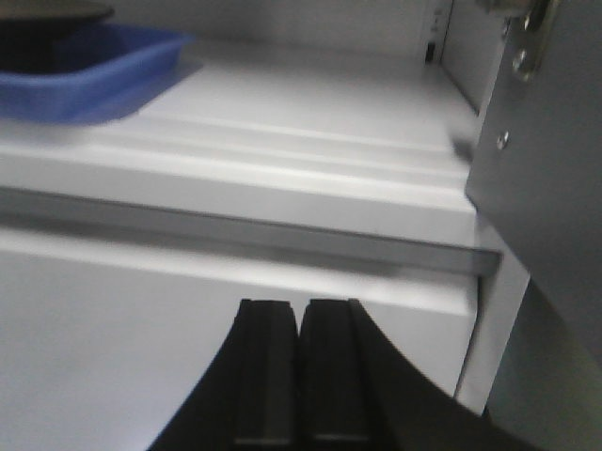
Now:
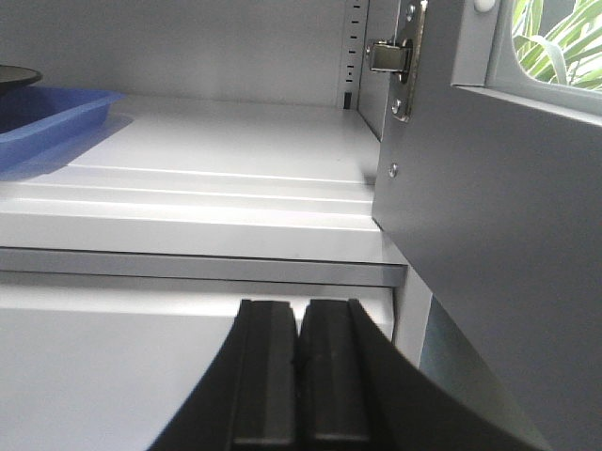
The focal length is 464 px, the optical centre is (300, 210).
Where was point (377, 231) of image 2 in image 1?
[471, 210]
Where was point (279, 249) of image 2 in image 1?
[357, 223]
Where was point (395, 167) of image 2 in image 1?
[507, 136]
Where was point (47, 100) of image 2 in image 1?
[119, 39]
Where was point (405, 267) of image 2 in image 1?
[499, 255]
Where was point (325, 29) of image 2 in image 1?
out of view
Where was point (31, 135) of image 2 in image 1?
[102, 79]
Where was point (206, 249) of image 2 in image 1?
[277, 216]
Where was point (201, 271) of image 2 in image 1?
[270, 238]
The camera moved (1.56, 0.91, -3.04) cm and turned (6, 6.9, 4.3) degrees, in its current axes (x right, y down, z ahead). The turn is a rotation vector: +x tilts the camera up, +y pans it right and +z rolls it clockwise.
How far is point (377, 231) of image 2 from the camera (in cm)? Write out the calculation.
Same point in image 1: (471, 210)
Lens distortion: small
With the camera's turn undone = (471, 210) rotated by (-6, -6.9, -4.3) degrees = (412, 248)
Parallax in x = 412 - 377 = 35 px
Pixels from centre = 412 - 300 = 112 px
Depth = (focal length · move right - pixels from centre · move ahead) / parallax = (464 · 1.56 - 112 · (-3.04)) / 35 = (723.84 - (-340.48)) / 35 = 1064.32 / 35 = 30.4 cm
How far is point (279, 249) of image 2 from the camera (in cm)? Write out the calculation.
Same point in image 1: (357, 223)
Lens distortion: small
With the camera's turn undone = (357, 223) rotated by (-6, -6.9, -4.3) degrees = (304, 269)
Parallax in x = 304 - 279 = 25 px
Pixels from centre = 304 - 300 = 4 px
Depth = (focal length · move right - pixels from centre · move ahead) / parallax = (464 · 1.56 - 4 · (-3.04)) / 25 = (723.84 - (-12.16)) / 25 = 736 / 25 = 29.4 cm
